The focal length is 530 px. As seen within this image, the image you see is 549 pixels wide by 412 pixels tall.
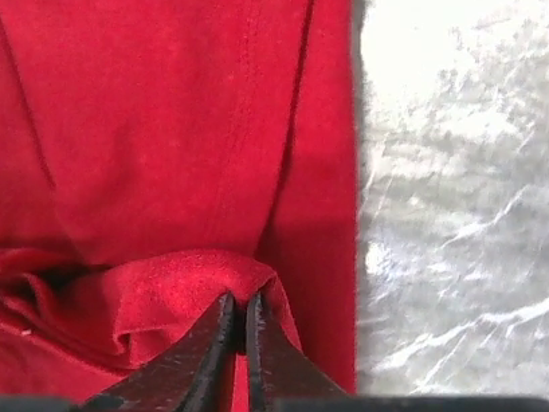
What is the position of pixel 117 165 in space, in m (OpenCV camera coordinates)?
(-0.067, -0.017, 0.224)

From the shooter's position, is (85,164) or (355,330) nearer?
(355,330)

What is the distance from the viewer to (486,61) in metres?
0.167

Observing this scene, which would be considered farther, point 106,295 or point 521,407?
point 106,295

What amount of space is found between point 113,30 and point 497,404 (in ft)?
0.685

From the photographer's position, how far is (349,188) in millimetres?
189

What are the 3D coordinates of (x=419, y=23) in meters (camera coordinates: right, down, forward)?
(0.046, -0.058, 0.171)

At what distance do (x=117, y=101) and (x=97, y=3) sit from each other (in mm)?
38

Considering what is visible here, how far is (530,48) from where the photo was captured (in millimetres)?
162

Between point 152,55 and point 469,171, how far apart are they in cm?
12.4

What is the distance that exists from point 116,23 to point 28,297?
12.7cm

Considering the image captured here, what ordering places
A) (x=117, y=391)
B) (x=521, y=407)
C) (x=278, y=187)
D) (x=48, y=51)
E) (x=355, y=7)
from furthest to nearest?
(x=48, y=51) > (x=278, y=187) > (x=355, y=7) > (x=117, y=391) > (x=521, y=407)

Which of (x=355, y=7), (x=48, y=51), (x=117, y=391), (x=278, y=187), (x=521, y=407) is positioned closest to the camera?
(x=521, y=407)

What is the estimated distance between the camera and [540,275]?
0.579 feet

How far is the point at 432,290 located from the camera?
0.192m

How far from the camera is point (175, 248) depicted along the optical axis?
22.2cm

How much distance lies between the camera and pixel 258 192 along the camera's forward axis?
20.1 centimetres

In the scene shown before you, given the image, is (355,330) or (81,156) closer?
(355,330)

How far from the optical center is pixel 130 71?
21.0 centimetres

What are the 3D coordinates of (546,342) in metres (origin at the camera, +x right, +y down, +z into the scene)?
(0.094, 0.047, 0.181)

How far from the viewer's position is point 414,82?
0.580ft

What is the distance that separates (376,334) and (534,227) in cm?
7.0

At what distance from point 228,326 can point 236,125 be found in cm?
9.9
